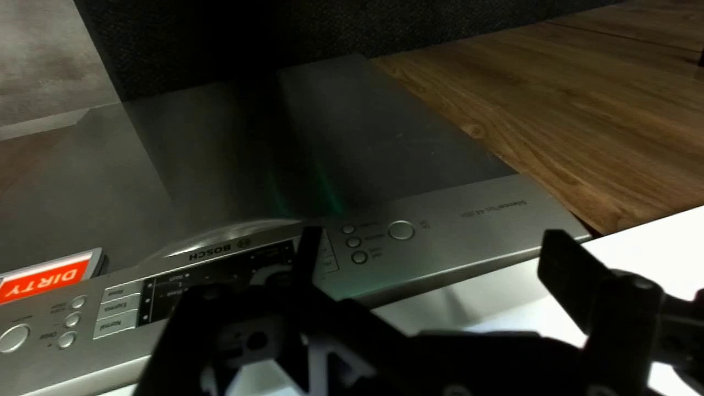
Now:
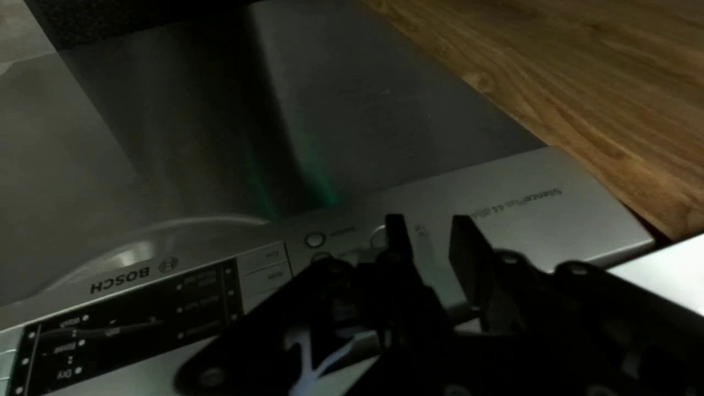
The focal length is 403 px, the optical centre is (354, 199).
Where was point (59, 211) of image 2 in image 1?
[151, 213]
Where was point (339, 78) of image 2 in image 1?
[362, 125]
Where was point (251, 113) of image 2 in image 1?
[293, 149]
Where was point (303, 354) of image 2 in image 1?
on the gripper
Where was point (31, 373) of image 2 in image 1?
[152, 307]
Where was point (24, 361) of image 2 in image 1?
[147, 300]
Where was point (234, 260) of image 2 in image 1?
[291, 241]
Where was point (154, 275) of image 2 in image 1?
[234, 249]
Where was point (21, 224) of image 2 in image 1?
[122, 221]
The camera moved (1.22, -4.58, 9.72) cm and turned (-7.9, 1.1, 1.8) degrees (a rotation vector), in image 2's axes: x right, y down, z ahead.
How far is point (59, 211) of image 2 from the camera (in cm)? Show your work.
Same point in image 1: (151, 213)
Lens distortion: small
Without the rotation = (151, 213) rotated by (7.9, -1.1, -1.8) degrees = (140, 164)
Shift in x = 140 - 59 = 81 px
Pixels from centre = 140 - 354 = -214 px
Depth = (focal length * move right - pixels from centre * move ahead) / shift = (403 * 1.22 - (-214) * 9.72) / 81 = (491.66 - (-2080.08)) / 81 = 2571.74 / 81 = 31.7 cm
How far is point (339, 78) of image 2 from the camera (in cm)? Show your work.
Same point in image 1: (362, 125)
Lens distortion: small
Without the rotation = (362, 125) rotated by (7.9, -1.1, -1.8) degrees = (351, 66)
Shift in x = 351 - 339 = 12 px
Pixels from centre = 351 - 354 = -3 px
Depth = (focal length * move right - pixels from centre * move ahead) / shift = (403 * 1.22 - (-3) * 9.72) / 12 = (491.66 - (-29.16)) / 12 = 520.82 / 12 = 43.4 cm
